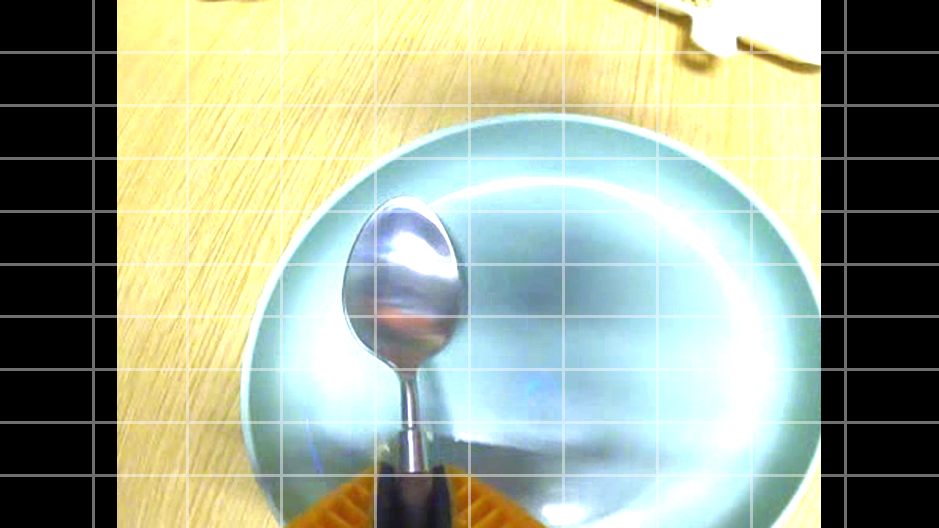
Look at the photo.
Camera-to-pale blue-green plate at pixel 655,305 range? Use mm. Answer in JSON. {"estimate_mm": 179}
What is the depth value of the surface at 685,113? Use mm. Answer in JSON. {"estimate_mm": 214}
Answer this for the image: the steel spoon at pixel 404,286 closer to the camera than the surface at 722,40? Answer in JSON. {"estimate": true}
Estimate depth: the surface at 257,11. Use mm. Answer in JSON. {"estimate_mm": 252}
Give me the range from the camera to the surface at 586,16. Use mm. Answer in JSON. {"estimate_mm": 234}
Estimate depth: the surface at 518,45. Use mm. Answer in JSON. {"estimate_mm": 230}
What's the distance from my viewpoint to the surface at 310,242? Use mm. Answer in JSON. {"estimate_mm": 169}
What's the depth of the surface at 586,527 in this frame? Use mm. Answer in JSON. {"estimate_mm": 160}
